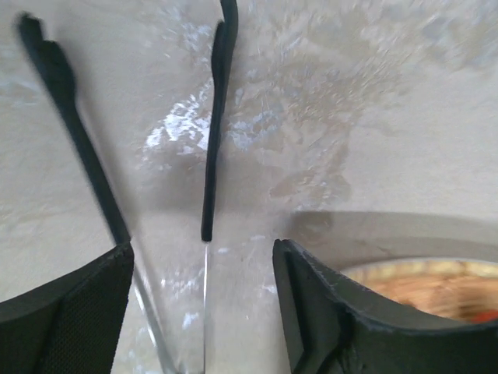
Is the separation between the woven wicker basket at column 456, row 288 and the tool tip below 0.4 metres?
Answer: Yep.
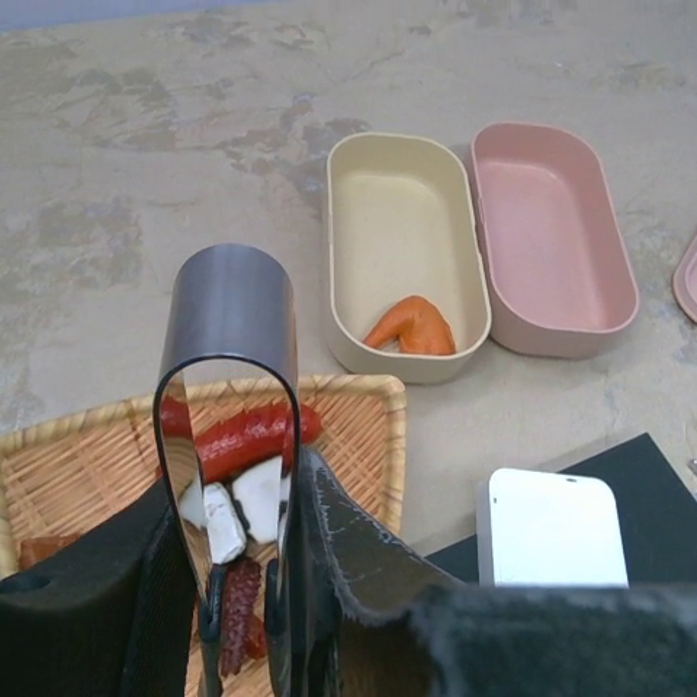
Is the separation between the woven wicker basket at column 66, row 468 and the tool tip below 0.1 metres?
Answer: Nope.
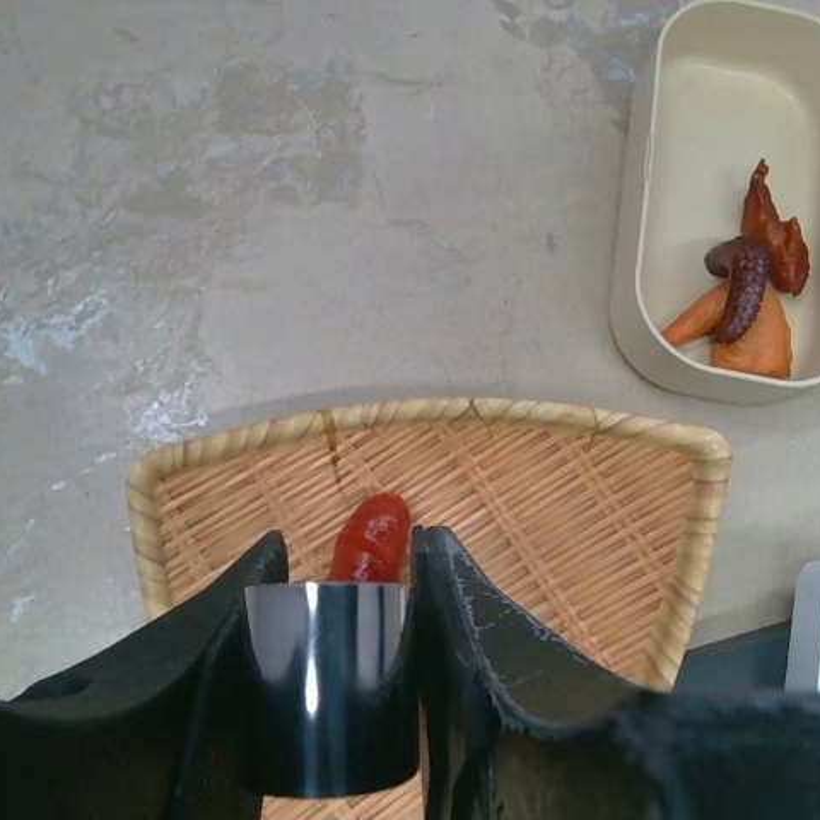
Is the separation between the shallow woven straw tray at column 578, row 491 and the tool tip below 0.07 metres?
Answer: Nope.
